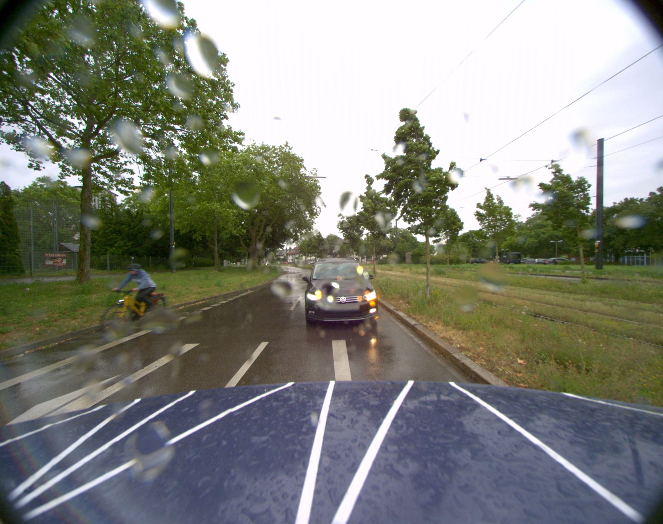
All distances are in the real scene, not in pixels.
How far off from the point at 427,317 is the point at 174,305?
8871mm

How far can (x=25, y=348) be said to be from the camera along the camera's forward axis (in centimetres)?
464

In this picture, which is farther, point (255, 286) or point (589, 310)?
point (255, 286)

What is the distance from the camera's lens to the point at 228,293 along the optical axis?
39.2 ft

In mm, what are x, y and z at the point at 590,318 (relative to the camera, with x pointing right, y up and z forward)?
(6878, -1425, 6206)

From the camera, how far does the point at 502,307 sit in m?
7.52

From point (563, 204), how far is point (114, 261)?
31.2m

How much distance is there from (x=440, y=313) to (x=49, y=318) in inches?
391

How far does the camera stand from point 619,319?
5796mm

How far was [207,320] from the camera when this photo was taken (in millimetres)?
7033

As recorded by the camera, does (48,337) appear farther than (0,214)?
No

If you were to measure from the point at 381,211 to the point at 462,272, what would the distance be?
11.7 metres

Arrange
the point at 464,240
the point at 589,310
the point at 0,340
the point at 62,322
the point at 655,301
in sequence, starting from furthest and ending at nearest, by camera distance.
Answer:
the point at 464,240 → the point at 655,301 → the point at 589,310 → the point at 62,322 → the point at 0,340

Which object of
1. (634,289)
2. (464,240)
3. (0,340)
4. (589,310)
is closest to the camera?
(0,340)

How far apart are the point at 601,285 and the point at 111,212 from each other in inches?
1319

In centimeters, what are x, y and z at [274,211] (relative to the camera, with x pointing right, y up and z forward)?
(-653, 599, 2617)

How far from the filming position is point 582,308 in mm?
7086

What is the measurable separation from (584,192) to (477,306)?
10.3m

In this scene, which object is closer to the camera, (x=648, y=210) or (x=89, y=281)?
(x=89, y=281)

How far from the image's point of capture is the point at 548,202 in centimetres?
1212

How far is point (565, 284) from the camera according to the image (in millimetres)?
12462

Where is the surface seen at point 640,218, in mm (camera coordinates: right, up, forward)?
(35743, 5342, 27045)

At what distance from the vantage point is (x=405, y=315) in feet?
20.5
